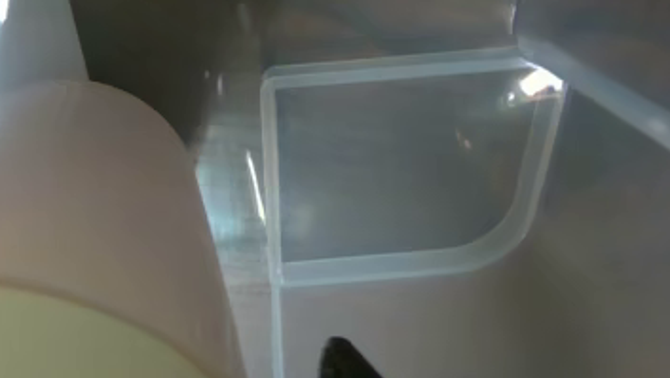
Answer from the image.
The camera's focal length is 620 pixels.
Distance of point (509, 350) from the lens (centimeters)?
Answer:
23.9 cm.
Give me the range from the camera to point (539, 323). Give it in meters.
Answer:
0.233 m.
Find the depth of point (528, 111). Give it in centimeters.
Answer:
17.6 cm.
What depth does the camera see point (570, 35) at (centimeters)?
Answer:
16.4 cm.
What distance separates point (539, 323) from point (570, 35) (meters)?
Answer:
0.110 m.
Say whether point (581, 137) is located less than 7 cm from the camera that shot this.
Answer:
Nope.
